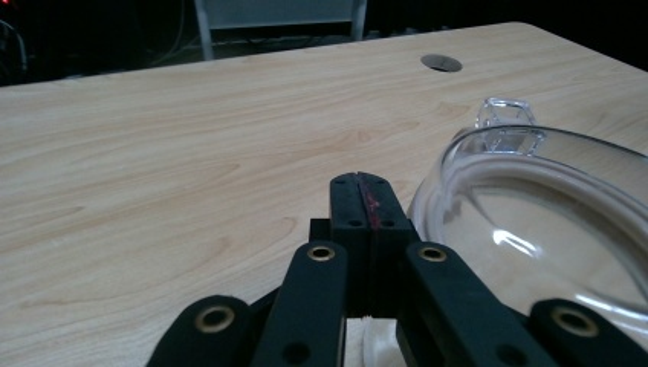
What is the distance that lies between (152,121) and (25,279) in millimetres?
142

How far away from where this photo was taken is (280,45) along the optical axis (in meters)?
1.613

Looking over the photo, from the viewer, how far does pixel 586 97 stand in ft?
1.178

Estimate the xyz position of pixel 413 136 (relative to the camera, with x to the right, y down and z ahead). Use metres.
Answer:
(0.077, -0.039, 0.281)

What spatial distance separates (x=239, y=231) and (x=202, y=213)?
2.8 centimetres

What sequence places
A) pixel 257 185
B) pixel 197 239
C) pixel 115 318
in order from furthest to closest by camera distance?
pixel 257 185
pixel 197 239
pixel 115 318

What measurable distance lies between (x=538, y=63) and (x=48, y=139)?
0.522m

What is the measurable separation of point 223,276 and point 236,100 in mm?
178

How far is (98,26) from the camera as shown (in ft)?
3.956

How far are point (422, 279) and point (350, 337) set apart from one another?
0.363 ft

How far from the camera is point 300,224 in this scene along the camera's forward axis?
8.08 inches

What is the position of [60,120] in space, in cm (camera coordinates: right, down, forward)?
(-21.0, -5.0, 26.2)

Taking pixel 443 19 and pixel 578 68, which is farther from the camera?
pixel 443 19

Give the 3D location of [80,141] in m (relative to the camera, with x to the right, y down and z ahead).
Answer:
(-0.181, -0.031, 0.245)

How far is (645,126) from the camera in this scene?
0.322m

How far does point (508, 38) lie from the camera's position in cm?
47.1

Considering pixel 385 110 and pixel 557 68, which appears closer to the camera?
pixel 385 110

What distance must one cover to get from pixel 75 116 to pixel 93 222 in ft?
0.406

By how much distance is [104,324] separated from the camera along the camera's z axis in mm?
155

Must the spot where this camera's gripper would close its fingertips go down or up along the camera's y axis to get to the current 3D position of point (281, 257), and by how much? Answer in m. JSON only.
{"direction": "down", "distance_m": 0.036}

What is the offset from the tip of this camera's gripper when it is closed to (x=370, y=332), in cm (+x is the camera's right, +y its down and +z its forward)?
(1.3, 6.7, 4.9)

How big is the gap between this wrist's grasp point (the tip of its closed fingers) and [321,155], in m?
0.146

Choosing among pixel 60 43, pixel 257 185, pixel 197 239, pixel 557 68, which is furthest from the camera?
pixel 60 43

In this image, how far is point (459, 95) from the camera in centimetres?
34.0

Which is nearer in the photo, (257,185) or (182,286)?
(182,286)

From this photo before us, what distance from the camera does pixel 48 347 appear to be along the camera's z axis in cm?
14.6

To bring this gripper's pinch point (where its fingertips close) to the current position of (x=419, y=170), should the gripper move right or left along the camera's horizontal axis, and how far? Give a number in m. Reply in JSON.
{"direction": "right", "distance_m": 0.063}
